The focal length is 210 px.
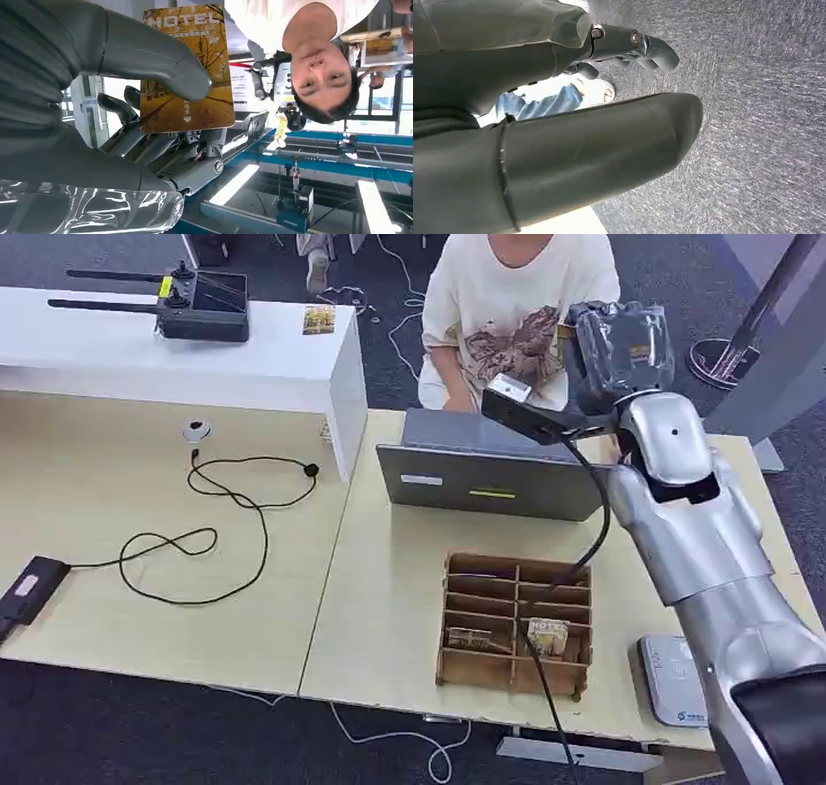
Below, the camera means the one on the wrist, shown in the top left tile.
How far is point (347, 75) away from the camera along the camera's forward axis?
0.529 metres

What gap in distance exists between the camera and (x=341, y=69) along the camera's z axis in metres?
0.526
